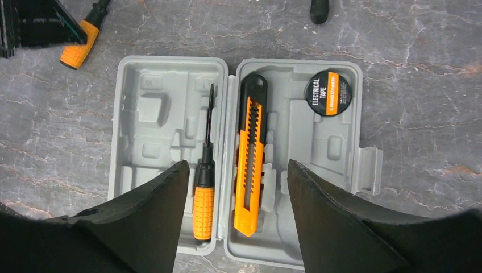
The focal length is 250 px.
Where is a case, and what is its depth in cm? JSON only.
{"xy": [163, 86], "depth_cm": 27.5}
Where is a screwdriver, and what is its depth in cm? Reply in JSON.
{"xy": [75, 52], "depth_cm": 27.3}
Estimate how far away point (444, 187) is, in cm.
24.2
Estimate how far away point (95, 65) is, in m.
0.291
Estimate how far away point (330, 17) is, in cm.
25.8
